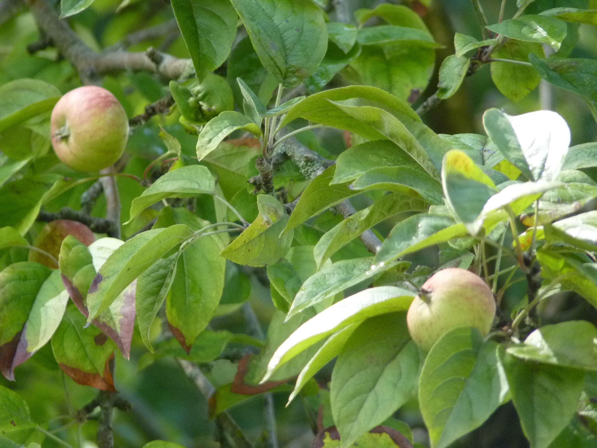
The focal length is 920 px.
The real width of the apple near [450, 306] is roughly 4.3 cm.
Seen from the camera, the reddish-brown leaf near [56, 239] lies at a depth of 69.3 cm.
The estimated width of the reddish-brown leaf near [56, 239] is 3.5 cm.
